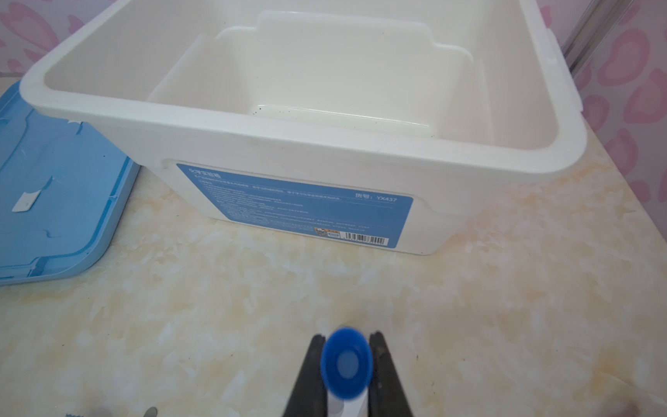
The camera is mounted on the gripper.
What's the camera's distance to the white bin at column 296, row 145? (Unit: millimeters)
I'd say 134mm.
What's the camera's distance to the blue lid at column 35, row 209? (Unit: millimeters)
I'd say 325mm.
What's the camera's distance to point column 609, row 189? (Unit: millimeters)
I'd say 302mm.
What's the camera's distance to point column 368, row 18? (Unit: millimeters)
I'd say 278mm.
What's the camera's distance to point column 144, row 411? (Unit: millimeters)
I'd say 228mm.
What's the camera's distance to point column 444, row 291? (Unit: millimeters)
I'd say 259mm.
Taking depth into account, what's the distance between point column 368, row 18 and the white bin at column 296, row 145? (Unit: millimeters)
It's about 225mm.
Estimate the camera's range to point column 636, row 235. (Unit: millimeters)
Depth: 273mm.
